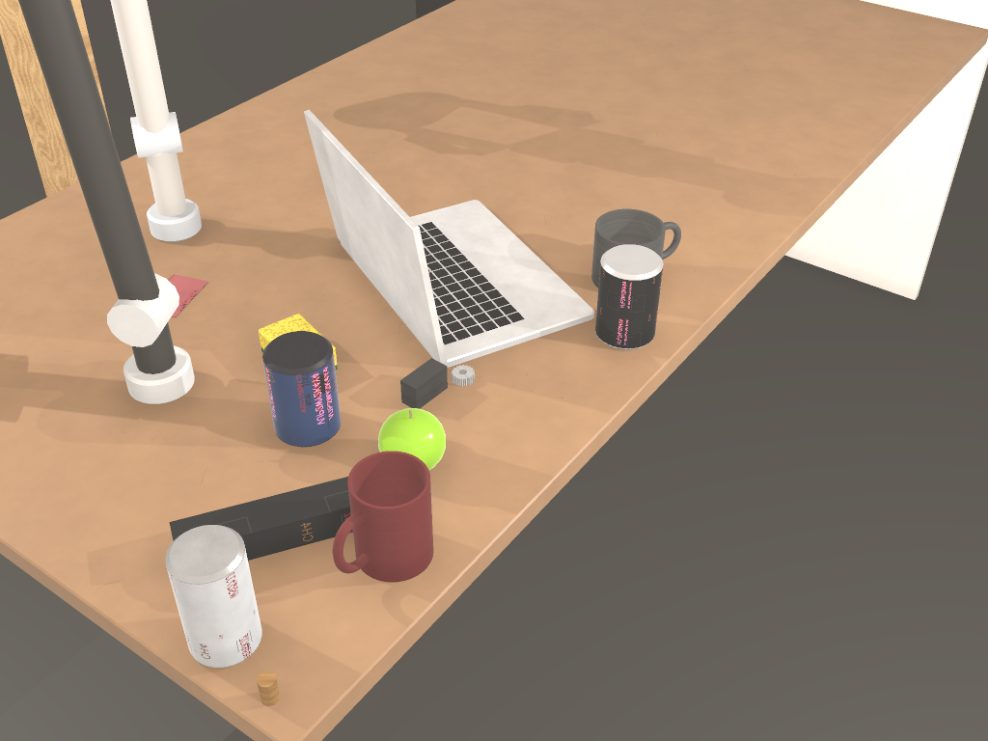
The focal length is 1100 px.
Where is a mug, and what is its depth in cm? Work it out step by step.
Position in the image: (388, 530)
Edges: (376, 578), (404, 452)
Span in the image = √((404 - 376)² + (578 - 452)²) = 129 px
Physical span ≈ 12.4 cm
Distance from the camera = focal length · physical span / span in the image = 1100 · 12.4 / 129 = 105.7 cm
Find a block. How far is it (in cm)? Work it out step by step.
Position in the image: (424, 384)
Edges: (402, 400), (446, 367)
Span in the image = √((446 - 402)² + (400 - 367)²) = 55 px
Physical span ≈ 6.3 cm
Distance from the camera = focal length · physical span / span in the image = 1100 · 6.3 / 55 = 126.0 cm
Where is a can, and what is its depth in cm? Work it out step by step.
Position in the image: (302, 388)
Edges: (294, 332), (312, 444)
Span in the image = √((312 - 294)² + (444 - 332)²) = 113 px
Physical span ≈ 12.4 cm
Distance from the camera = focal length · physical span / span in the image = 1100 · 12.4 / 113 = 120.7 cm
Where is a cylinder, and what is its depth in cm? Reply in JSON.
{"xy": [268, 688], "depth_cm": 93.5}
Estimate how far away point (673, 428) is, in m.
2.191
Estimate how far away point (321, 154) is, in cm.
140.2
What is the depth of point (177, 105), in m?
3.320
